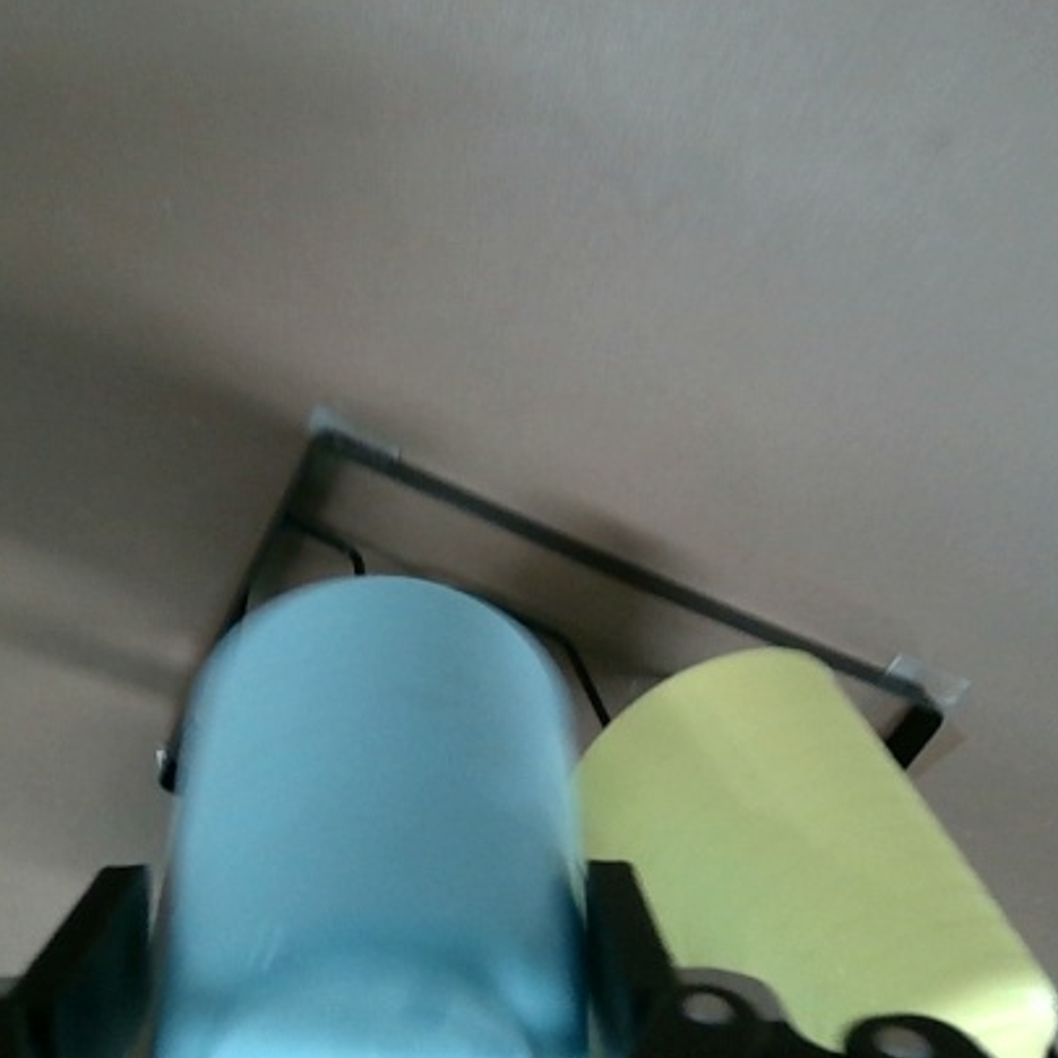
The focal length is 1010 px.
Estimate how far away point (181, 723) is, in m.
0.332
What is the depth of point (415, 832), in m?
0.137
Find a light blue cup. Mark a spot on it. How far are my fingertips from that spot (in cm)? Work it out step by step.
Where the fingertips would meet: at (369, 903), depth ≈ 16.4 cm
Light blue cup: at (368, 968), depth ≈ 12.0 cm
Ahead = object depth − fingertip depth = 12.0 − 16.4 = -4.4 cm
Right of the fingertips ≈ 0.3 cm
Down from the fingertips ≈ -0.9 cm
Straight-line distance = √(ahead² + right² + down²) = √((-4.4)² + 0.3² + (-0.9)²) = 4.5 cm
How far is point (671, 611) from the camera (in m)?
0.327
